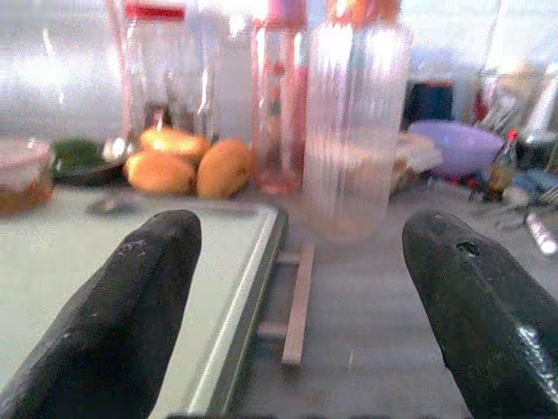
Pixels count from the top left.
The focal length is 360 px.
1. I need to know which of the spot at pixel (17, 170) and the spot at pixel (98, 316) is farther from the camera.
the spot at pixel (17, 170)
2. Given 53 mm, is the spot at pixel (189, 262) nearer the camera than that?
no
3. camera to the spot at pixel (473, 398) distance pls
68 mm
4. Checking: how far is the spot at pixel (189, 262) from the spot at pixel (98, 316)?
34 mm
